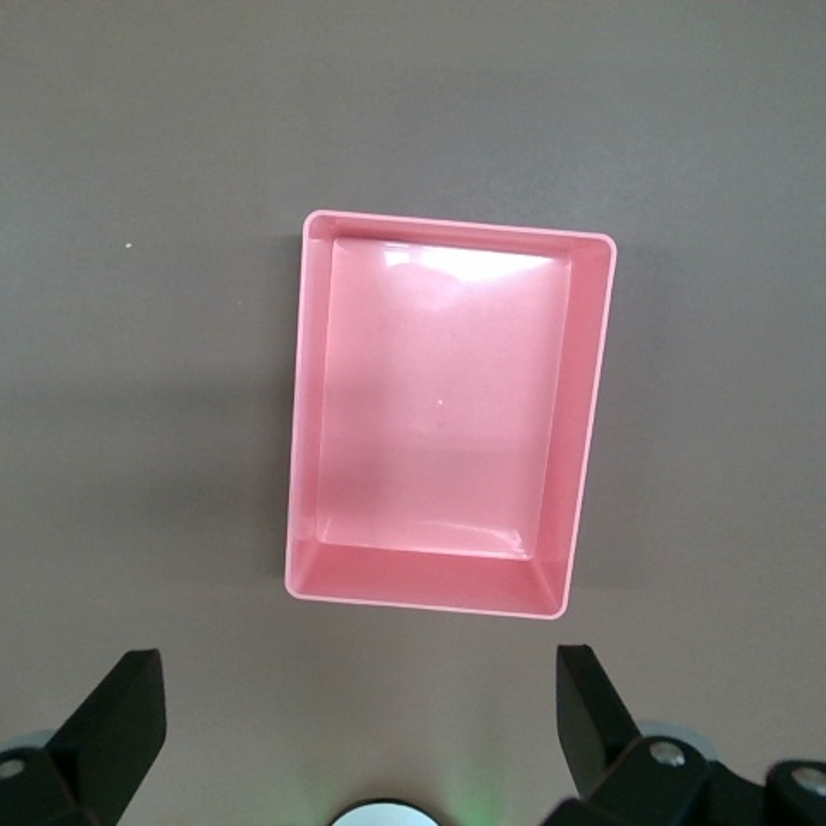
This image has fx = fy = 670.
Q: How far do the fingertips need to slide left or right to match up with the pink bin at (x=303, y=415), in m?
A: 0.071 metres to the left
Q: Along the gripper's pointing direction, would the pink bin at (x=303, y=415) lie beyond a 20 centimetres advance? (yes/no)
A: yes
